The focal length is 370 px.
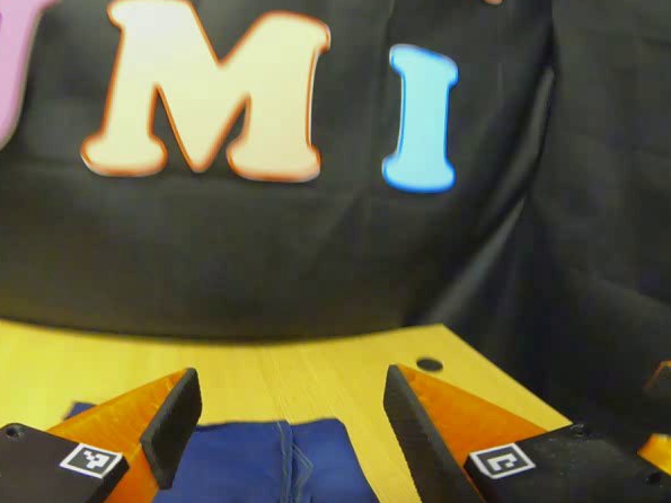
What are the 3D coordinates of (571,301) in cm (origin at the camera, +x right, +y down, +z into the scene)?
(48.3, 12.5, 62.1)

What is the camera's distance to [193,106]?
415mm

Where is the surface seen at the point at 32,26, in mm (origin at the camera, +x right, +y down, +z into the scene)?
(-414, -348, 266)

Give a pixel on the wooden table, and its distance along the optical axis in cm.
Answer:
(299, 380), 53.8 cm

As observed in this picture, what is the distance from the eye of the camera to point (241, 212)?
50.4 cm

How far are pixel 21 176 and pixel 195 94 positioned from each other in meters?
0.279

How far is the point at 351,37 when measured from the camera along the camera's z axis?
46.7 cm

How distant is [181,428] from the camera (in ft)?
0.342

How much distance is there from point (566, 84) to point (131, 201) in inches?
36.24

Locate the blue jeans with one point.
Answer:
(266, 492)

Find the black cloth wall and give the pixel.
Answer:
[209, 239]

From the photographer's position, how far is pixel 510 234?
2.494 feet

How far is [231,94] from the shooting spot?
43.1cm

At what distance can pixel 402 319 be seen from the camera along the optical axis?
74.5 centimetres

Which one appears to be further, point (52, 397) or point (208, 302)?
point (208, 302)

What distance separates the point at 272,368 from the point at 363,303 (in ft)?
0.726

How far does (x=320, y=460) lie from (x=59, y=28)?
73.8 cm

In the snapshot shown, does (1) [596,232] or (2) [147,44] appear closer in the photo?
(2) [147,44]

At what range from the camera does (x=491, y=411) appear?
0.099 metres
